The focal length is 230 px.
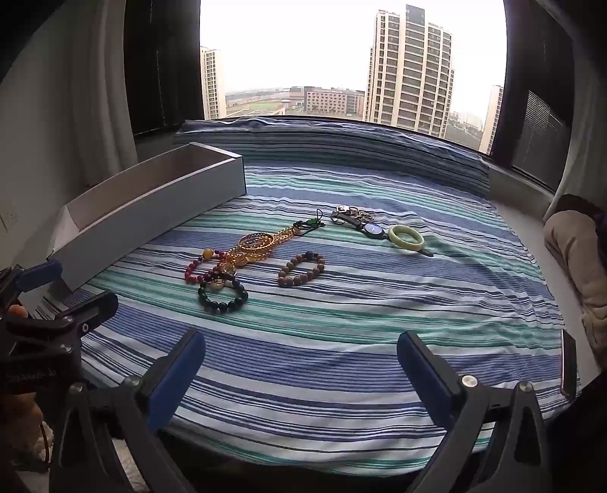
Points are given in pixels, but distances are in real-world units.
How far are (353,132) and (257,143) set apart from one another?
1.002ft

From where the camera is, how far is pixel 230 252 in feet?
1.23

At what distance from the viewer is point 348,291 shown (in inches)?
12.88

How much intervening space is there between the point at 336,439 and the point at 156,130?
3.937 feet

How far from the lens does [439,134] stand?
751 mm

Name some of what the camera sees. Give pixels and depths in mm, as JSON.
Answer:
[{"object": "watch", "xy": [371, 228], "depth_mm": 429}]

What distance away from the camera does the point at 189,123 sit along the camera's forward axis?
699 mm

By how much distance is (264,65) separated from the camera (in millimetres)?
631

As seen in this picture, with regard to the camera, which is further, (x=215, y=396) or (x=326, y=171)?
(x=326, y=171)

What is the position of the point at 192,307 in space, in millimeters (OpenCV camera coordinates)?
(-155, 68, 299)

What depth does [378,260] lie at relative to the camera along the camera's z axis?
1.238ft

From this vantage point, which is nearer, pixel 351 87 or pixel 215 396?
pixel 215 396

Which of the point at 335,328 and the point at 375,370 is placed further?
the point at 335,328

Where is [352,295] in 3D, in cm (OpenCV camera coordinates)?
(7.1, 5.1, 32.1)

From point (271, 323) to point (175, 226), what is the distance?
12.05 inches

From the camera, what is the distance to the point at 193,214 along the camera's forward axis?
1.482ft

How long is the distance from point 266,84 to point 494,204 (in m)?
0.94

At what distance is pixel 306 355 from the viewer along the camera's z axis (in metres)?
0.26
